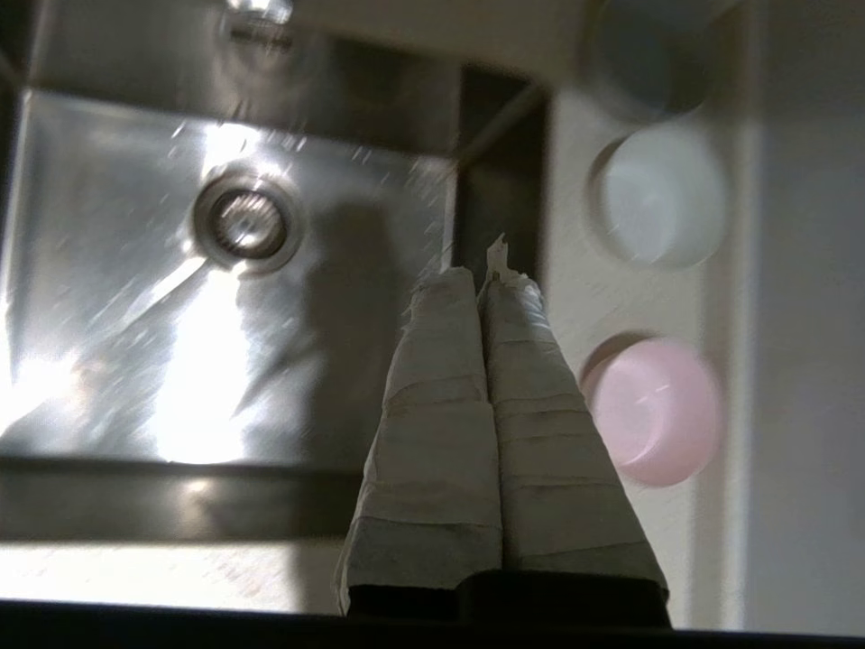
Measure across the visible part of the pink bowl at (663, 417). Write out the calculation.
Physical size ≈ 12.5 cm
Endpoints: (630, 341), (689, 477)
Size in pixels = √((689 − 630)² + (477 − 341)²) = 148 px
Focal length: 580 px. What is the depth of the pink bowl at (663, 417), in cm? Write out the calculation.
Distance = focal length × physical size ÷ size in pixels = 580 × 12.5 ÷ 148 = 49.0 cm
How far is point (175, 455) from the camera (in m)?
0.596
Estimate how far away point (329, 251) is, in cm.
65.8
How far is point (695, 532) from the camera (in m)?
0.486
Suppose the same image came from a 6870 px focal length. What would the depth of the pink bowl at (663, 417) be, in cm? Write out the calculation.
Distance = focal length × physical size ÷ size in pixels = 6870 × 12.5 ÷ 148 = 580.2 cm
